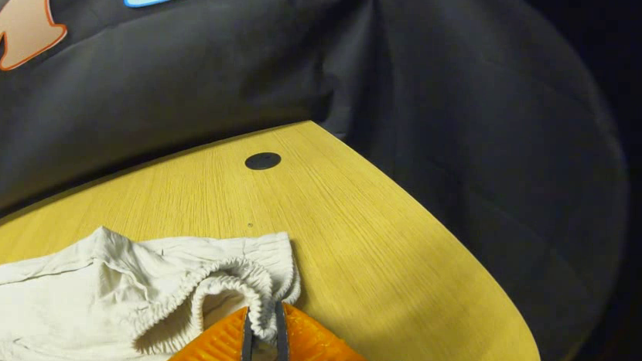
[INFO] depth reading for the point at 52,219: 9.5 in
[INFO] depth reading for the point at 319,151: 16.2 in
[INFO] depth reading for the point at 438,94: 20.0 in
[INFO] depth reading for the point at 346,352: 3.1 in
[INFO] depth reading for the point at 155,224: 9.9 in
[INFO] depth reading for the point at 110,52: 9.9 in
